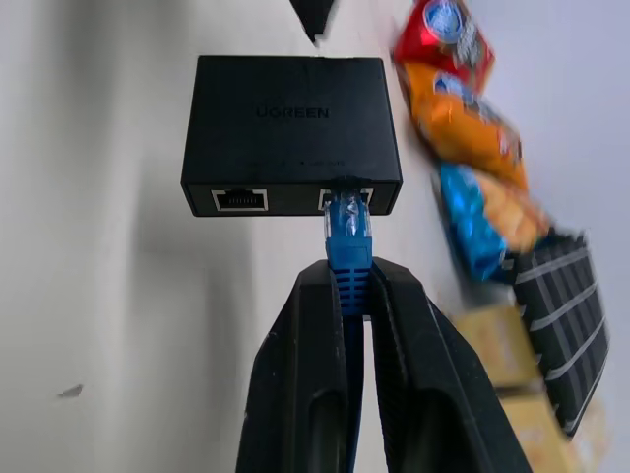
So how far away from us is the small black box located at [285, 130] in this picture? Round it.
Estimated at 0.10 metres.
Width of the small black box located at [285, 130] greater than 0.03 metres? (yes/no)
Yes
